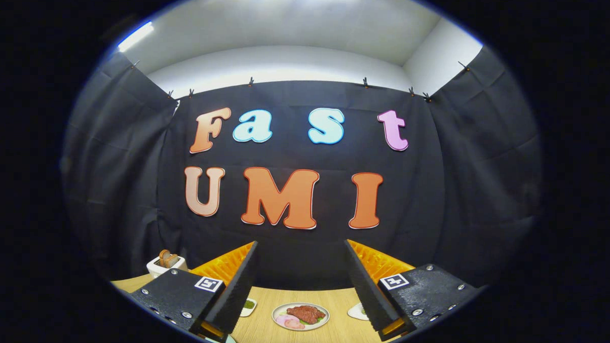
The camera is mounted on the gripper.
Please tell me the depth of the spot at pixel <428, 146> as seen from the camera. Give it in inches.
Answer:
The depth is 31.1 in.
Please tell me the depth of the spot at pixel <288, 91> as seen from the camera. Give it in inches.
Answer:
The depth is 34.7 in.
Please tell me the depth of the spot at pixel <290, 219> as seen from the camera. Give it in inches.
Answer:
The depth is 29.1 in.
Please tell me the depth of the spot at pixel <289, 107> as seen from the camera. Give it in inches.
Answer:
The depth is 33.5 in.
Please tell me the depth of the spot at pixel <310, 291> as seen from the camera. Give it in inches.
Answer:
The depth is 24.0 in.
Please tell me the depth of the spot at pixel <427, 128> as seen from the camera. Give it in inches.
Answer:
The depth is 32.2 in.
